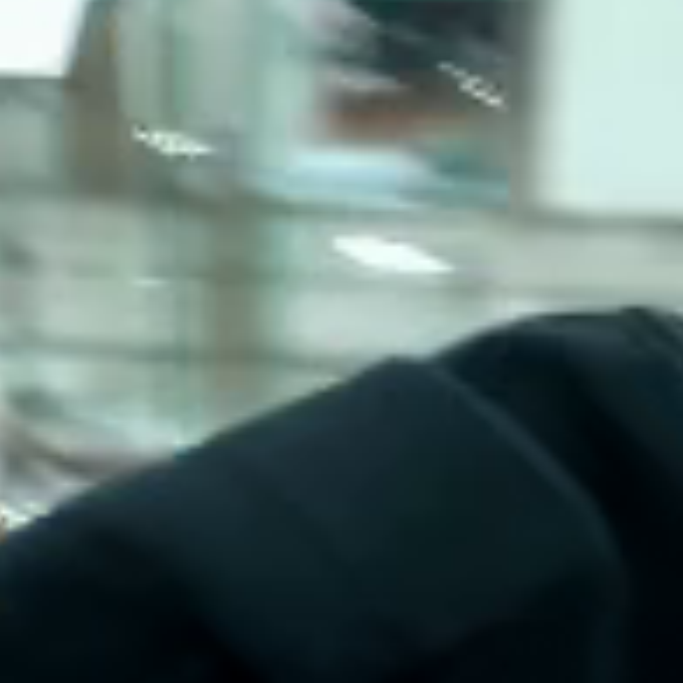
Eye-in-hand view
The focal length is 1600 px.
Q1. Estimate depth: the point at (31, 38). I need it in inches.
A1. roughly 104.7 inches

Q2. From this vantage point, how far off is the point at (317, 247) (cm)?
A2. roughly 281.2 centimeters

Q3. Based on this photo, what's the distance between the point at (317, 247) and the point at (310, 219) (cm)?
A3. roughly 5.1 centimeters

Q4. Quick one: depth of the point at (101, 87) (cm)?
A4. roughly 269.7 centimeters

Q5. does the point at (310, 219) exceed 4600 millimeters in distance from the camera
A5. no

